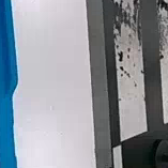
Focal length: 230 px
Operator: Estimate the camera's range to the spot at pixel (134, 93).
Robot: 194.5 centimetres.
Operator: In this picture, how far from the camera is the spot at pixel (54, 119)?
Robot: Roughly 29.0 centimetres from the viewpoint.
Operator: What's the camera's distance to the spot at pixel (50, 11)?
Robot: The depth is 29.3 centimetres.
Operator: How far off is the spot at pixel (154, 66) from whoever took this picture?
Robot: 222.2 centimetres.
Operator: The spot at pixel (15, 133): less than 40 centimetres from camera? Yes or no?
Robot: Yes
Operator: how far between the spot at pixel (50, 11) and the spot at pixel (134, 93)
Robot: About 171.6 centimetres.
